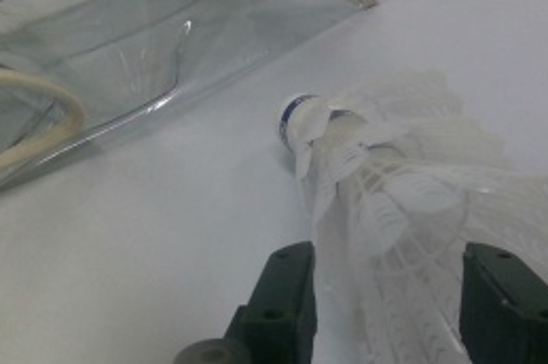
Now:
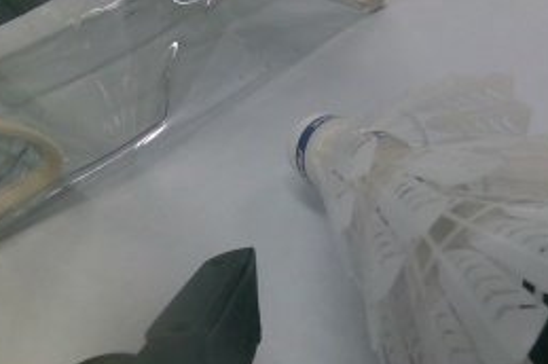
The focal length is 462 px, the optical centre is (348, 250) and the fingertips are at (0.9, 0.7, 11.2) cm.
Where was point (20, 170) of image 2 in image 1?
[46, 123]
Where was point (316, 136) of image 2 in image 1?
[297, 111]
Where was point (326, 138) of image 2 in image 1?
[305, 113]
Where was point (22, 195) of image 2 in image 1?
[47, 145]
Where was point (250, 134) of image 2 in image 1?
[246, 107]
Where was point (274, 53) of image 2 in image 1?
[275, 39]
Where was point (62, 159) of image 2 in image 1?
[84, 117]
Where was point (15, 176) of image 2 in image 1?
[42, 128]
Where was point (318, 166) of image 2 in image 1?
[296, 136]
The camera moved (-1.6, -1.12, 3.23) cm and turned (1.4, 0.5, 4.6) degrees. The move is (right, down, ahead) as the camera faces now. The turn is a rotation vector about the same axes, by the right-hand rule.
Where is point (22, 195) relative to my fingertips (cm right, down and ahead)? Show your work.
In image 1: (47, 145)
Lens distortion: small, but there's too little parallax to triangulate reliably
Estimated depth ≈ 19.0 cm
Right of the camera ≈ -13.6 cm
Down from the camera ≈ -2.3 cm
Offset = (right, down, depth) − fingertips = (-13.6, -2.3, 19.0) − (0.9, 0.7, 11.2) = (-14.5, -3.0, 7.8) cm
Between the fingers? no
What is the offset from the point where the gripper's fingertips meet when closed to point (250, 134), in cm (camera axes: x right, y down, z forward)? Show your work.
In image 1: (246, 107)
Lens distortion: small
Without the rotation = (246, 107) rotated by (-1.4, -0.5, -4.6) degrees = (232, 128)
Disparity in x = 232 − 250 = -18 px
Pixels from centre = 232 − 348 = -116 px
Depth = (focal length × move right − pixels from centre × move ahead) / disparity = (462 × (-1.6) − (-116) × 3.23) / (-18) = (-739.2 − (-374.68)) / (-18) = -364.52 / (-18) = 20.3 cm
Right of the camera = (x − centre x) × depth / focal length = (250 − 348) × 20.3 / 462 = -4.3 cm
Down from the camera = (y − centre y) × depth / focal length = (134 − 250) × 20.3 / 462 = -5.1 cm
Offset = (right, down, depth) − fingertips = (-4.3, -5.1, 20.3) − (0.9, 0.7, 11.2) = (-5.2, -5.8, 9.1) cm
Between the fingers? no
